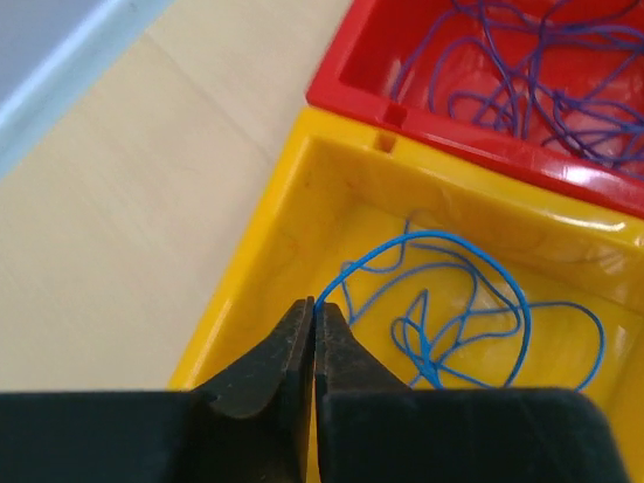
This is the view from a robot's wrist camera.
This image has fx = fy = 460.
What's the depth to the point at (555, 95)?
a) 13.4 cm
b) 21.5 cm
b
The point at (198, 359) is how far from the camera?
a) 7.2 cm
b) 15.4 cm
b
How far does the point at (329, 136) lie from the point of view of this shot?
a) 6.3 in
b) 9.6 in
a
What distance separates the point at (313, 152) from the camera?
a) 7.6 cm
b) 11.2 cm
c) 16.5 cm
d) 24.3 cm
c
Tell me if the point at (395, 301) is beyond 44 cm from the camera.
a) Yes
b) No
b
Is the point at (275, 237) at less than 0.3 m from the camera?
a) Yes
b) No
a
